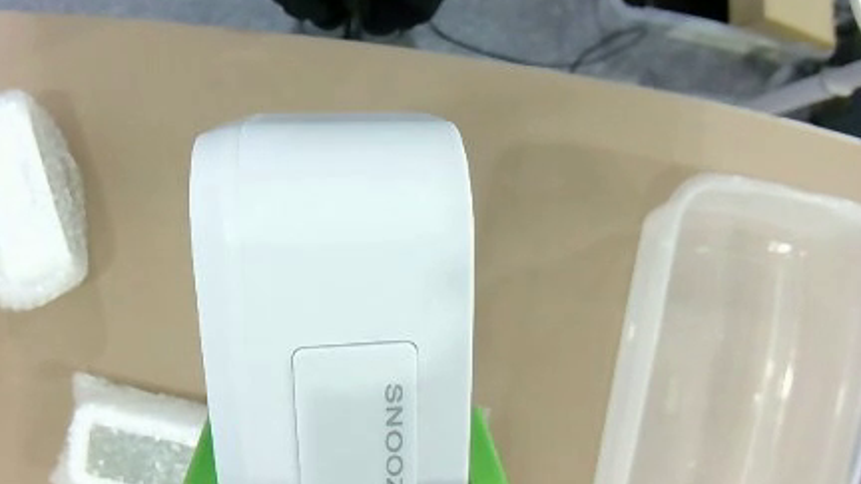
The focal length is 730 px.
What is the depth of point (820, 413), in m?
0.488
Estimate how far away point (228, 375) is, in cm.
11.0
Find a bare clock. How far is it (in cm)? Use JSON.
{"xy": [331, 295], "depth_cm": 10.8}
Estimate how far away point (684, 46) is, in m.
1.380
